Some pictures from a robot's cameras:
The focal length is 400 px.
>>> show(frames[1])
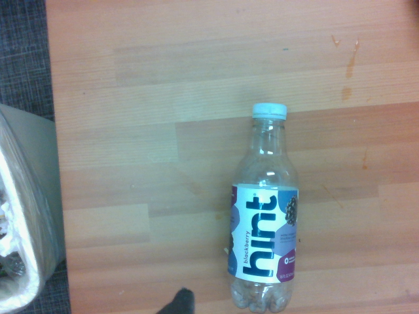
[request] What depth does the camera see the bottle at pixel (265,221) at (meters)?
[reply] 0.355 metres
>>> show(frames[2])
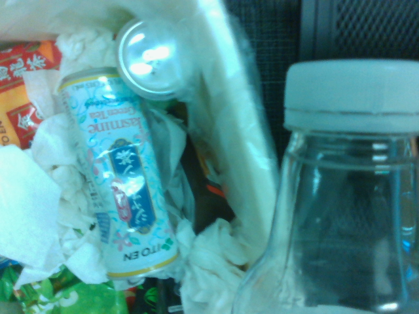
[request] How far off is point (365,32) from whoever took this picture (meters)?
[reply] 0.396 metres
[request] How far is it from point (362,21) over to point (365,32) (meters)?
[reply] 0.010 metres
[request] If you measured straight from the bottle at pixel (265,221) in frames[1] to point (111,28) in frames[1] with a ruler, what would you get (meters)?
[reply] 0.255 metres
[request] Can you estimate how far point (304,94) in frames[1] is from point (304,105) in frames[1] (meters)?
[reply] 0.011 metres
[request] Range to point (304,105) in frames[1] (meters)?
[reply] 0.417 metres
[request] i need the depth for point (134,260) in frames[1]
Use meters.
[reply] 0.417 metres
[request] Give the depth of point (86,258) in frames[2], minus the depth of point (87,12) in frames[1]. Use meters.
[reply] -0.065 metres
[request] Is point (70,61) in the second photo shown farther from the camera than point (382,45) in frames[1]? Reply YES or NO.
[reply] NO
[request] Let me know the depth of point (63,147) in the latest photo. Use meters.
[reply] 0.353 metres
